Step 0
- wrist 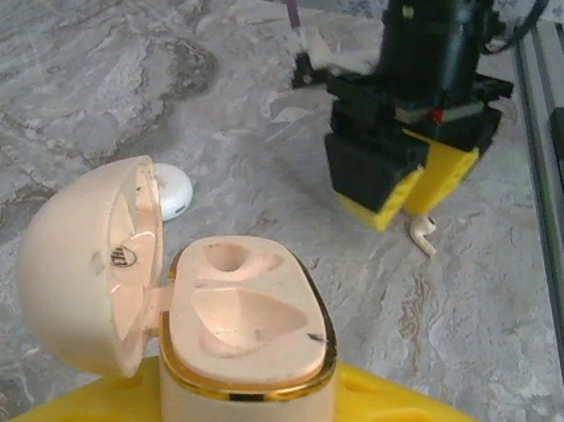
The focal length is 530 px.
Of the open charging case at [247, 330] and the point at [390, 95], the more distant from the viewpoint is the point at [390, 95].
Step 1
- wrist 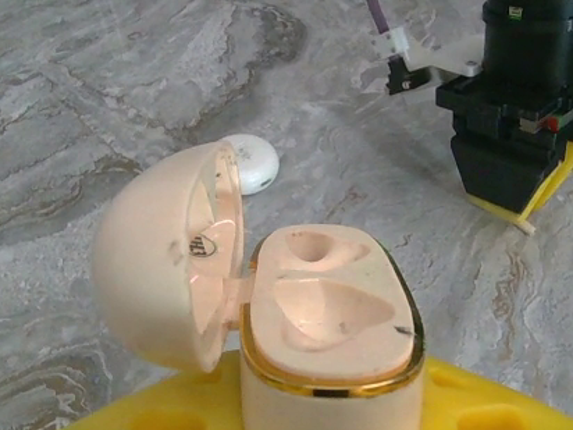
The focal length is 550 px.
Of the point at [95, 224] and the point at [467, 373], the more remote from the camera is the point at [95, 224].
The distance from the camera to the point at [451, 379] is 3 inches.
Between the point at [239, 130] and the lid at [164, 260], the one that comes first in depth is the lid at [164, 260].
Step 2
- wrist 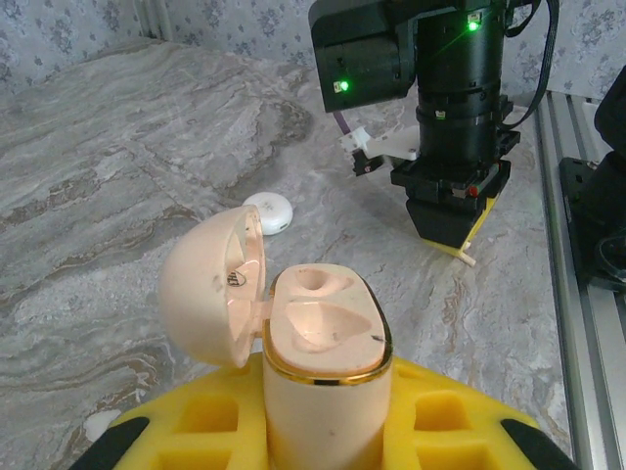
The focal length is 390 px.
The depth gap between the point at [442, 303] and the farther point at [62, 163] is 4 inches.
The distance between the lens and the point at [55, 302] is 12 inches.
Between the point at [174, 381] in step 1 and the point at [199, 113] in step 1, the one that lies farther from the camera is the point at [199, 113] in step 1.
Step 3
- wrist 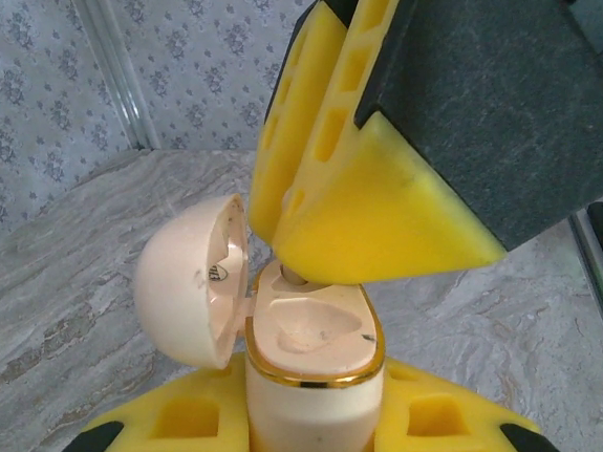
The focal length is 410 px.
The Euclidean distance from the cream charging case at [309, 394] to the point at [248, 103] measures 29 inches.
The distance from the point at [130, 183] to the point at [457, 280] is 20 inches.
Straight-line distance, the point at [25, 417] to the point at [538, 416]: 15 inches.
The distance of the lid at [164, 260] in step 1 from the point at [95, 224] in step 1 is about 12 inches.
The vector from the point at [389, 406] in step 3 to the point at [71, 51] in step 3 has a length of 32 inches.
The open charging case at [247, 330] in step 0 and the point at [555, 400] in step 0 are 11 inches apart.
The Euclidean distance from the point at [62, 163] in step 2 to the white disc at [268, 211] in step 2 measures 10 inches.
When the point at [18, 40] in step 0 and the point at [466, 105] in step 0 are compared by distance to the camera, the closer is the point at [466, 105] in step 0.
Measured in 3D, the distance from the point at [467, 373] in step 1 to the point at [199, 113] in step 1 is 15 inches.
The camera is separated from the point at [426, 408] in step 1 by 3 inches.
